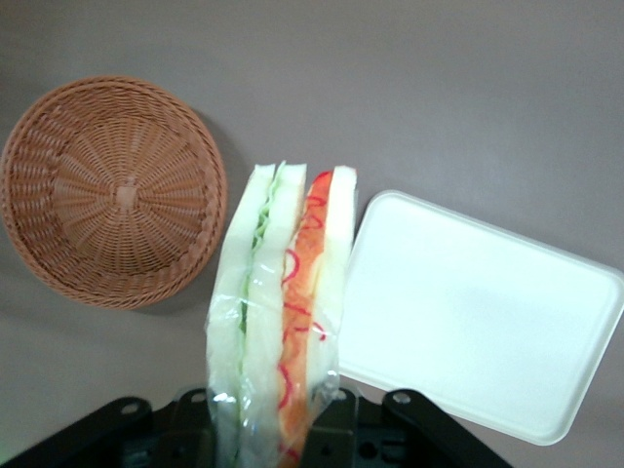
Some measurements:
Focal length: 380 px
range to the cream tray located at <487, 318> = 21 inches
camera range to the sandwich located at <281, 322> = 5 inches
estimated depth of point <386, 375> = 21 inches
